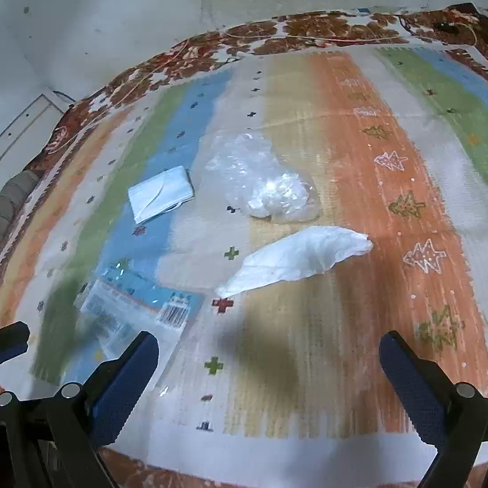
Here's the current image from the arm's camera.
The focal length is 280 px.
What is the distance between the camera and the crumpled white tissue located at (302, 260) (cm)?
About 22.8 centimetres.
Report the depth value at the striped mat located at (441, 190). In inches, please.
About 10.0 inches.
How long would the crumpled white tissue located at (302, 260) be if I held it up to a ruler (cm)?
About 12.5 centimetres.
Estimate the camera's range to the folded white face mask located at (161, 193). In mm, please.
About 349 millimetres.
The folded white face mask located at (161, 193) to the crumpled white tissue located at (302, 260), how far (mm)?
About 230 millimetres.
